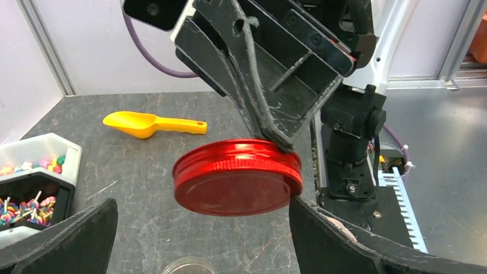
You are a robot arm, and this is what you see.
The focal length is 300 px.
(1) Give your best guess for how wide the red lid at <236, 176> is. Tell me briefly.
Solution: For the red lid at <236, 176>, the width is 55 millimeters.
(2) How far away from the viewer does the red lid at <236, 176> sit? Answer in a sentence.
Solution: Measured from the camera, the red lid at <236, 176> is 123 millimeters away.
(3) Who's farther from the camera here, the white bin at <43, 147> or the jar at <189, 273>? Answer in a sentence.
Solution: Between the white bin at <43, 147> and the jar at <189, 273>, the more distant from the lens is the white bin.
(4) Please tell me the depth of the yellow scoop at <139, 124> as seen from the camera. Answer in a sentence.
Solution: From the look of it, the yellow scoop at <139, 124> is 650 millimeters from the camera.
